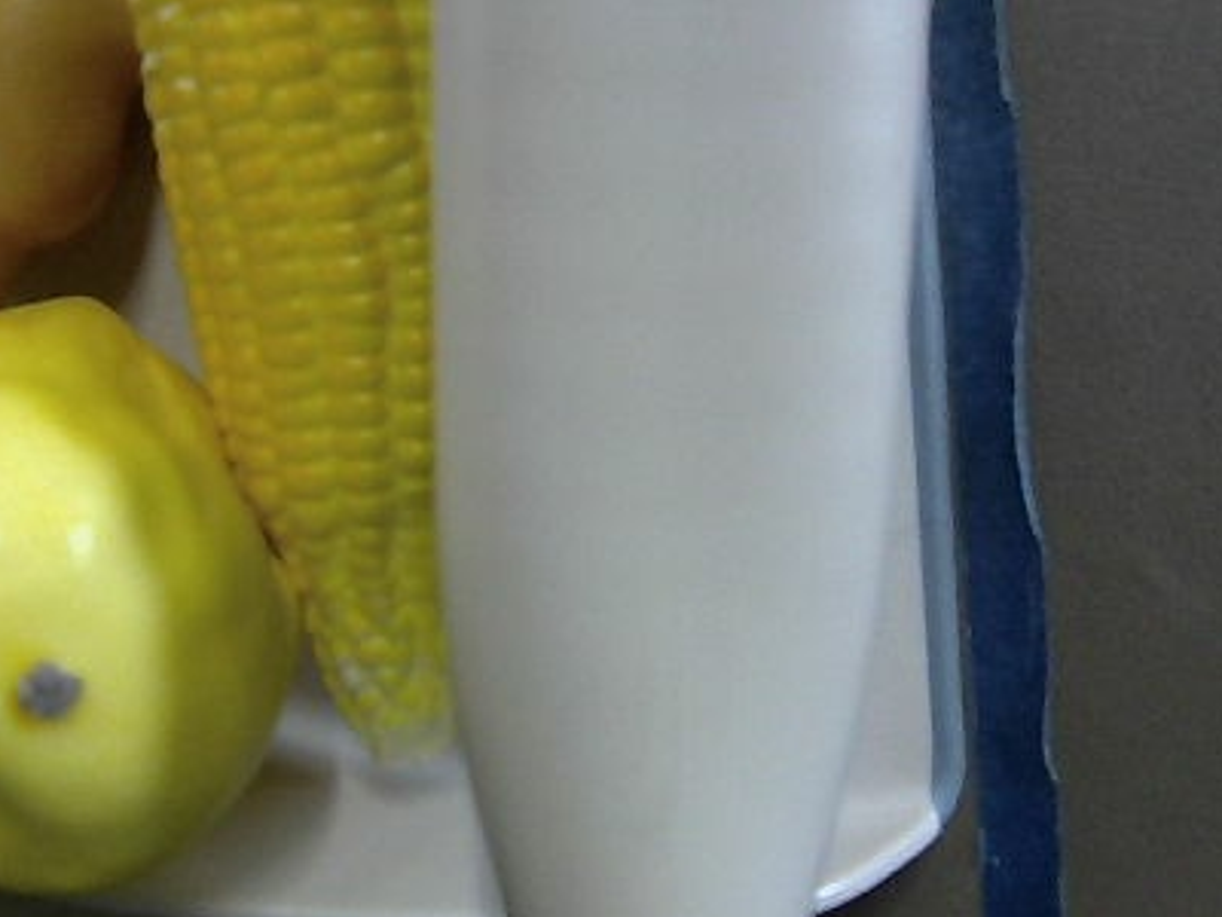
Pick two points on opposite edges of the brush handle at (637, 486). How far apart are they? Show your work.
Actual size ≈ 3.4 cm
Opposite edges: (441, 486), (887, 486)
Size in the image = 887 - 441 = 446 px
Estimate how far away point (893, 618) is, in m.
0.188
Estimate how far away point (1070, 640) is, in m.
0.181
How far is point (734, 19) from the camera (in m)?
0.095
